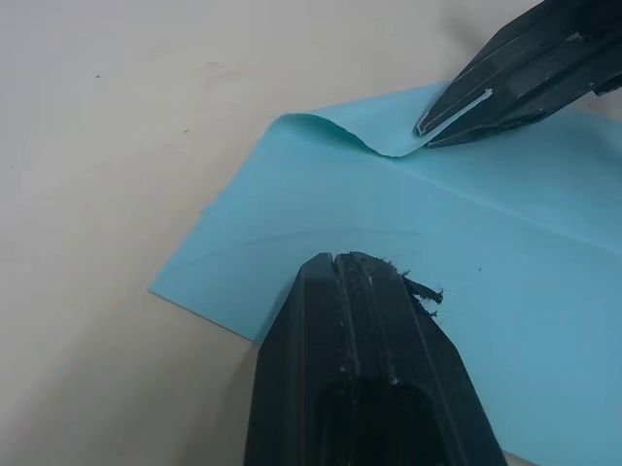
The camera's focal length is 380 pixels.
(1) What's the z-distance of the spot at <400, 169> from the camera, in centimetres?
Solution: 12.9cm
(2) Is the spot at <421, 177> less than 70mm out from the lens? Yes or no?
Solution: No
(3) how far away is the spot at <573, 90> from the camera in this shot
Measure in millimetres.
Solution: 120mm
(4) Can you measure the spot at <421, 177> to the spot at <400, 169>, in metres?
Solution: 0.007m
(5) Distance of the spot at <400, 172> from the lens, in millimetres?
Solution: 129mm
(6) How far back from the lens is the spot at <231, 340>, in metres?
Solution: 0.094m
